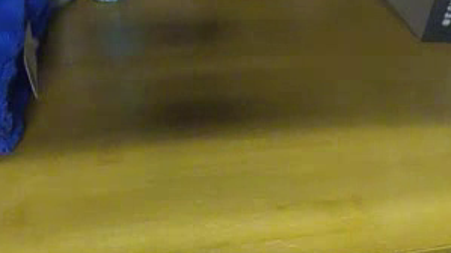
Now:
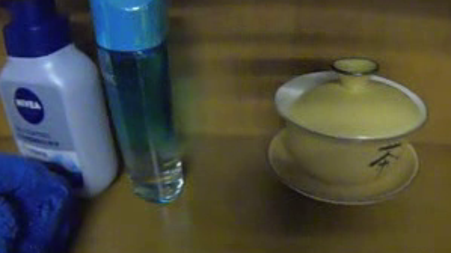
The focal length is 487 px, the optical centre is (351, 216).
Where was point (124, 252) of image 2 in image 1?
[86, 32]
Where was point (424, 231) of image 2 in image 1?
[311, 5]
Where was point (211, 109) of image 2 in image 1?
out of view
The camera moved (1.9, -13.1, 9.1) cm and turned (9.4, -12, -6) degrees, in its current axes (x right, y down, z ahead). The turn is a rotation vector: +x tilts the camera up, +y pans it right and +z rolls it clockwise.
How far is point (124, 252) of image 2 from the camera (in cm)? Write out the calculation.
In image 1: (86, 32)
Lens distortion: too large to triangulate
Estimated depth ≈ 23.0 cm
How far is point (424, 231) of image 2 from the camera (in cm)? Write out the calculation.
In image 1: (311, 5)
Lens distortion: too large to triangulate
Estimated depth ≈ 25.8 cm
